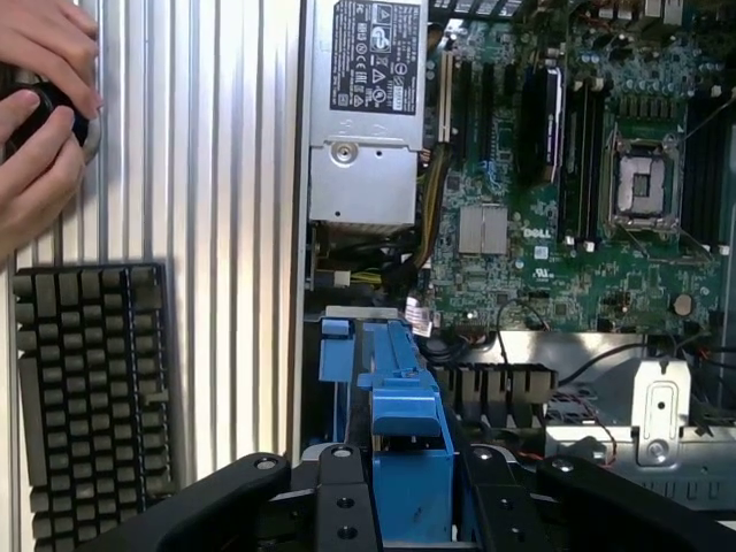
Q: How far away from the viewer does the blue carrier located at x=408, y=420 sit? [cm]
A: About 11.8 cm.
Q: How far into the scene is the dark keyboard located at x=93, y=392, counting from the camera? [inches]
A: About 15.6 in.
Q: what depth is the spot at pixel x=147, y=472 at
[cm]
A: About 40.5 cm.
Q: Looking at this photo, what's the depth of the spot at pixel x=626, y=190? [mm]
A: About 430 mm.
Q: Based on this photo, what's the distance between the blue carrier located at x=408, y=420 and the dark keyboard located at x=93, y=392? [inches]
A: About 15.0 in.
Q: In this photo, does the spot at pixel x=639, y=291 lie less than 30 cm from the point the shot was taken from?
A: No.
